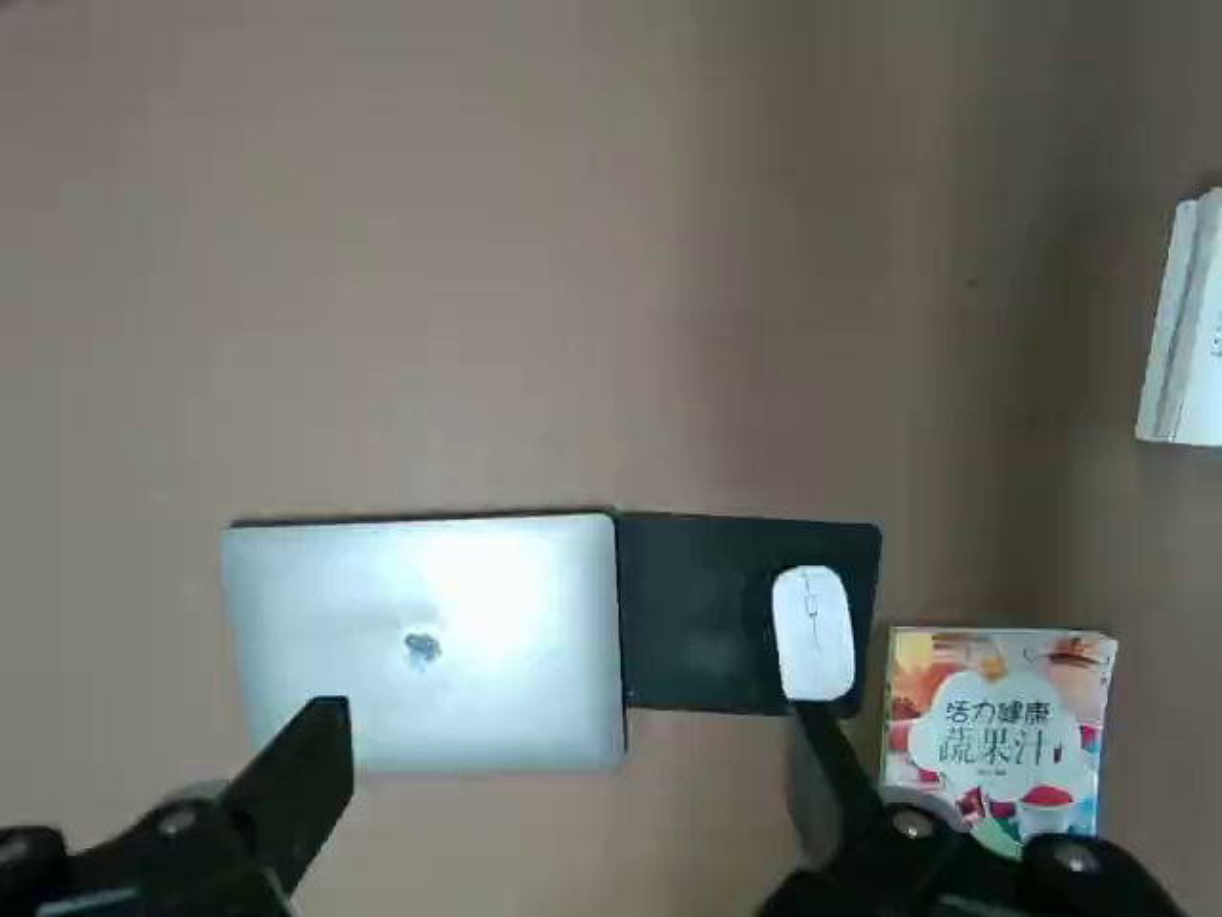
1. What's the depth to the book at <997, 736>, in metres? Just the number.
0.589
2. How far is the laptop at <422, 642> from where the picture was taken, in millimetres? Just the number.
579
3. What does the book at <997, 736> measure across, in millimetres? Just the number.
177
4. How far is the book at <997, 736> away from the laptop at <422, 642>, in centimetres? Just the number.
46.4
